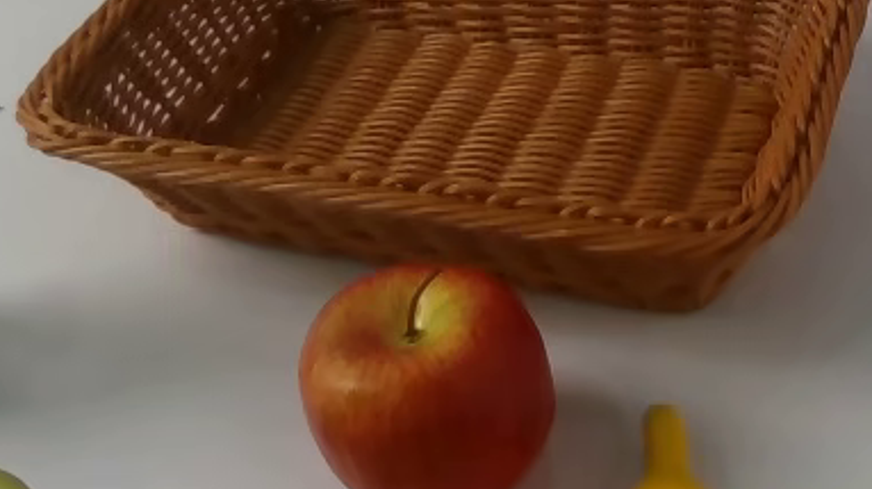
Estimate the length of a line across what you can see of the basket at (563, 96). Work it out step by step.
Physical size ≈ 28.8 cm
Edges: (59, 48), (829, 127)
Size in pixels = √((829 − 59)² + (127 − 48)²) = 774 px
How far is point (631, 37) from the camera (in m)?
0.585
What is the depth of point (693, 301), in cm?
48.8
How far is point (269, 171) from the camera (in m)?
0.468
